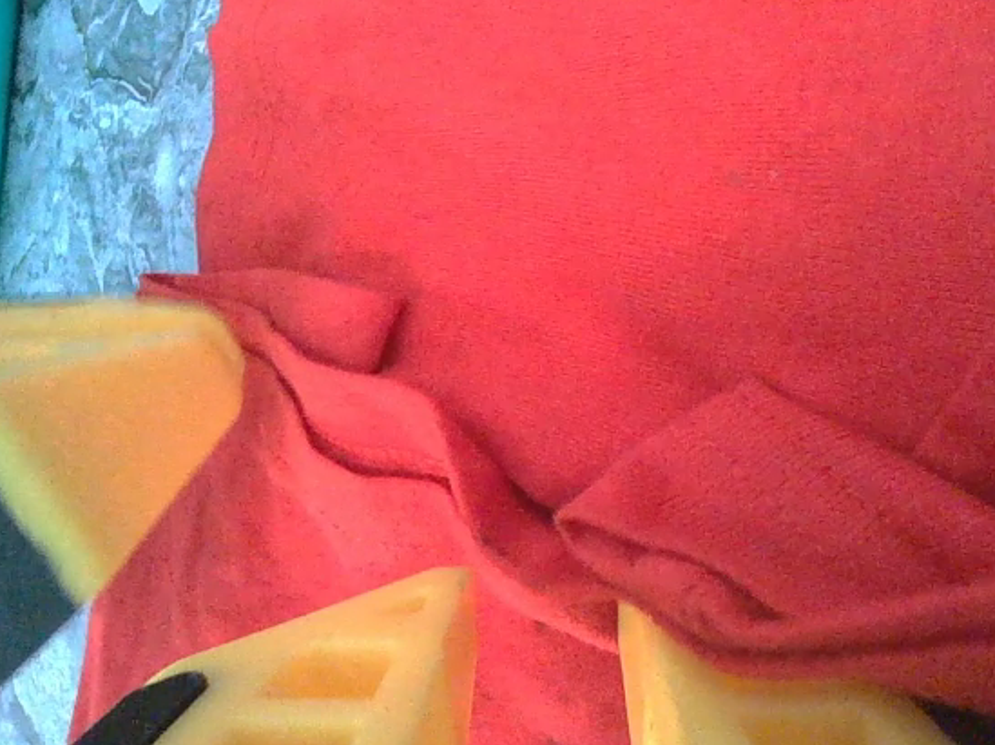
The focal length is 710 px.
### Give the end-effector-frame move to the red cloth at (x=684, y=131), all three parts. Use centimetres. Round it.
2 cm to the right, then 5 cm up, then 3 cm forward

